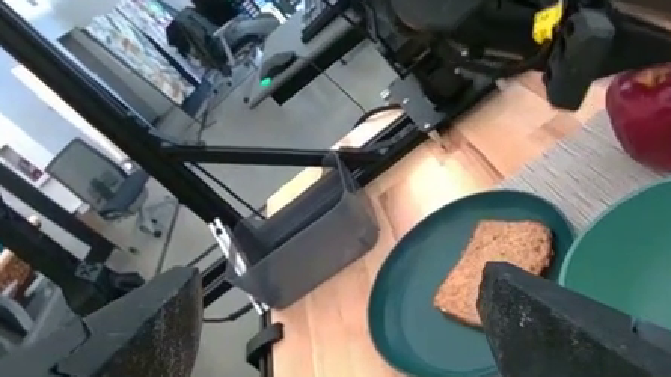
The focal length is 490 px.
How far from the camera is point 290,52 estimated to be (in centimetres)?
123.2

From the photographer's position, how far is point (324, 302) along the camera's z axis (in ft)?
1.938

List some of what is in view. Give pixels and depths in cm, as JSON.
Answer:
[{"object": "red apple", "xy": [664, 110], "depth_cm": 36.9}]

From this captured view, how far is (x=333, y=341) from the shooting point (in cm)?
53.3

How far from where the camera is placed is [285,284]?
0.614 meters

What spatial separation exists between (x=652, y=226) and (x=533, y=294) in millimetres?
298

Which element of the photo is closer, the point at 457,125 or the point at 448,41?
the point at 448,41

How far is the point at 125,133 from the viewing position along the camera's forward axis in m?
0.620

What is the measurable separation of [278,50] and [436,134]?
78.5 cm

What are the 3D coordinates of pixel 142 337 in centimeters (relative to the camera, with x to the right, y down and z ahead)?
(-2.8, 2.2, 7.0)

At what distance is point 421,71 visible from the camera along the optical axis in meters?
0.657

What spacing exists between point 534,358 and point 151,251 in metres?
4.054

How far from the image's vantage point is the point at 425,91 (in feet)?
2.263

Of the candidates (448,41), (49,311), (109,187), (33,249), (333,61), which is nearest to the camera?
(448,41)

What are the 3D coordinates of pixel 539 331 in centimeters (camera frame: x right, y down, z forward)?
(3.6, 2.5, 8.9)

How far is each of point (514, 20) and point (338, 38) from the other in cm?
84.6

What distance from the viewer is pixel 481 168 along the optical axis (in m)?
0.574

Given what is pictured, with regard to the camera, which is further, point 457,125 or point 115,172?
point 115,172
